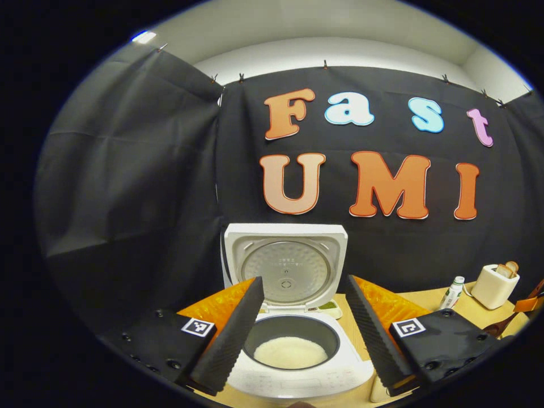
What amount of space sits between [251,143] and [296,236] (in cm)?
83.9

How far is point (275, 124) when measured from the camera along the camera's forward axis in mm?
912

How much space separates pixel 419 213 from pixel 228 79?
5.244ft

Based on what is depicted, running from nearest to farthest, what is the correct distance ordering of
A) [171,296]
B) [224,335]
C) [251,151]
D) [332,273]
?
1. [224,335]
2. [332,273]
3. [171,296]
4. [251,151]

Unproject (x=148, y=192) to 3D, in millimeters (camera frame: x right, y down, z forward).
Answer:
(-517, -53, 624)

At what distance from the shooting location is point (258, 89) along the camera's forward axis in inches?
37.38

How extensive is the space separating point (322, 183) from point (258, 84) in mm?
873

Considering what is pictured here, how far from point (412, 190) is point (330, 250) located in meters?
0.567

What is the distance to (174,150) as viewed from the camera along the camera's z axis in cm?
74.7

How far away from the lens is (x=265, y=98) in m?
0.934

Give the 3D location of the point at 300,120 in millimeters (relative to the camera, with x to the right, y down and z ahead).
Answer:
(129, -491, 843)

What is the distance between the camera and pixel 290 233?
324mm

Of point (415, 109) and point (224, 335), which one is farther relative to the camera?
point (415, 109)

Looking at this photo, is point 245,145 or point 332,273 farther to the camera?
point 245,145

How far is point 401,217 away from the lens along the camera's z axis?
24.45 inches

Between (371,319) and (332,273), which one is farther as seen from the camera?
(332,273)

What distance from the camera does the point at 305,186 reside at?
2.726 feet

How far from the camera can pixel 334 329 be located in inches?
11.40

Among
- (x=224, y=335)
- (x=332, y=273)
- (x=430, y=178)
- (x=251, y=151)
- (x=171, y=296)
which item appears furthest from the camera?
(x=251, y=151)

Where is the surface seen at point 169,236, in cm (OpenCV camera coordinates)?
(-48.2, 16.4, 73.5)

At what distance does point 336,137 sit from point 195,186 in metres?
0.763

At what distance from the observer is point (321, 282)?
36.2cm

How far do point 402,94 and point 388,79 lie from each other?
160 millimetres
